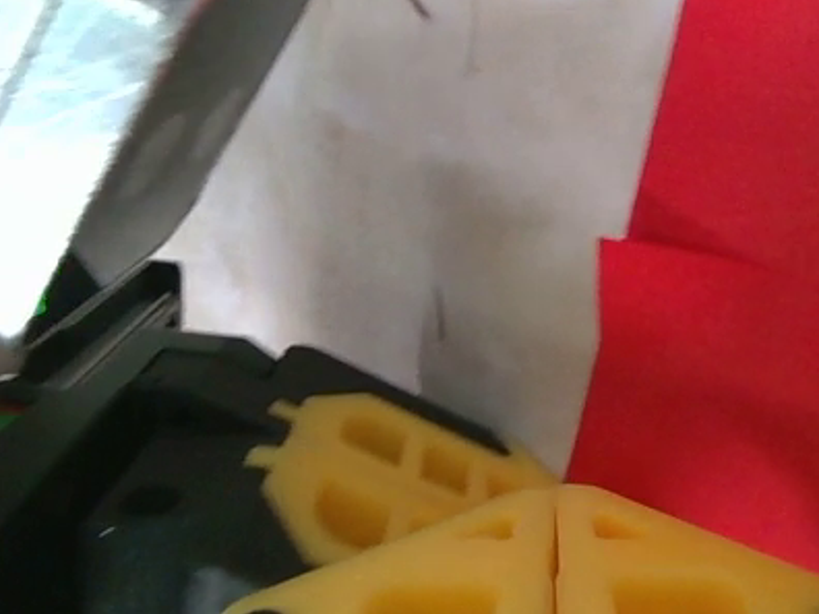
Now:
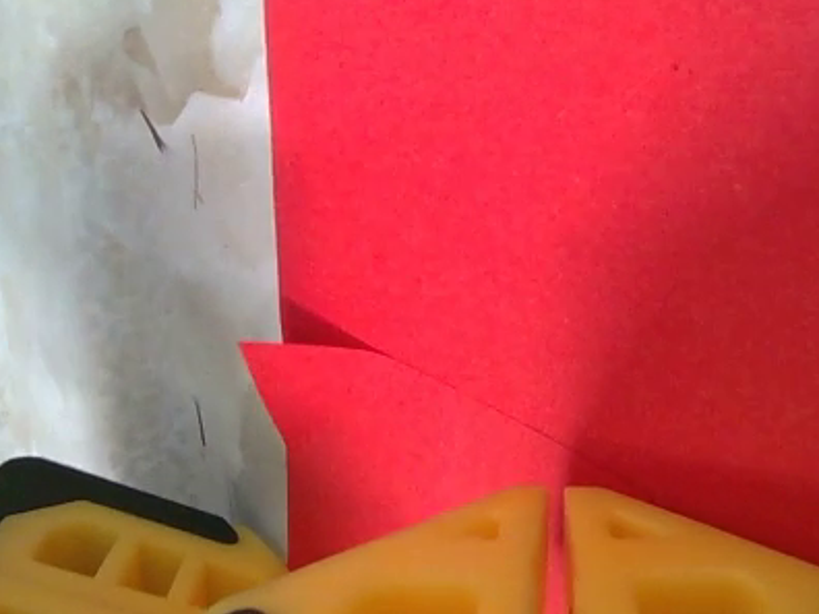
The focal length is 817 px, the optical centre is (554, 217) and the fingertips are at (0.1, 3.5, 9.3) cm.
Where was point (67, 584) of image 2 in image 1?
[378, 468]
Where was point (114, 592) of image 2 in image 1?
[420, 484]
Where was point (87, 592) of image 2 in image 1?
[398, 480]
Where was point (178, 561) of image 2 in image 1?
[465, 463]
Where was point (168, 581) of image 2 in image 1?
[463, 481]
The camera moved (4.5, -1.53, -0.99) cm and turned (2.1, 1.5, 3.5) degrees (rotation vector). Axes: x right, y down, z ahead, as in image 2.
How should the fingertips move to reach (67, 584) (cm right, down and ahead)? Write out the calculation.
In image 1: (378, 468)
Lens distortion: small
With the camera's turn undone = (378, 468) rotated by (-2.1, -1.5, -3.5) degrees = (370, 514)
Disparity in x = 370 - 67 = 303 px
Pixels from centre = 370 - 554 = -184 px
Depth = (focal length * move right - pixels from centre * move ahead) / disparity = (817 * 4.5 - (-184) * (-0.99)) / 303 = (3676.5 - 182.16) / 303 = 3494.34 / 303 = 11.5 cm
Right of the camera = (x - centre x) * depth / focal length = (67 - 554) * 11.5 / 817 = -6.9 cm
Down from the camera = (y - centre y) * depth / focal length = (584 - 217) * 11.5 / 817 = 5.2 cm
From the fingertips = (right, down, depth) - fingertips = (-6.9, 5.2, 11.5) - (0.1, 3.5, 9.3) = (-7.0, 1.7, 2.2) cm
Between the fingers? no
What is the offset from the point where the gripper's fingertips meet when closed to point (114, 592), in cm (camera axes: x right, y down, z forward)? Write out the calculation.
In image 1: (420, 484)
Lens distortion: small
With the camera's turn undone = (420, 484) rotated by (-2.1, -1.5, -3.5) degrees = (414, 527)
Disparity in x = 414 - 114 = 300 px
Pixels from centre = 414 - 554 = -140 px
Depth = (focal length * move right - pixels from centre * move ahead) / disparity = (817 * 4.5 - (-140) * (-0.99)) / 300 = (3676.5 - 138.6) / 300 = 3537.9 / 300 = 11.8 cm
Right of the camera ≈ -6.5 cm
Down from the camera ≈ 5.5 cm
From the fingertips = (right, down, depth) - fingertips = (-6.5, 5.5, 11.8) - (0.1, 3.5, 9.3) = (-6.6, 2.0, 2.5) cm
Between the fingers? no
